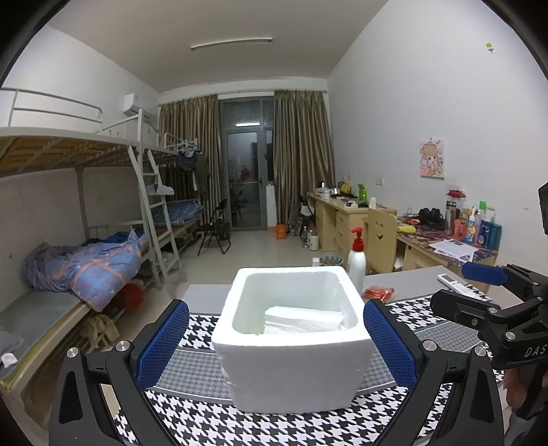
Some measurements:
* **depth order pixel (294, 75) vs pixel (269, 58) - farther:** pixel (294, 75)
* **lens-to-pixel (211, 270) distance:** 241 cm
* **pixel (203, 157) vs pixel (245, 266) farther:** pixel (203, 157)
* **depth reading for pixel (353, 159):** 283 cm
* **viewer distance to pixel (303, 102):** 335 cm
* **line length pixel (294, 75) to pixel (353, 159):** 217 cm
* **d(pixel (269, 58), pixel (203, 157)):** 208 cm
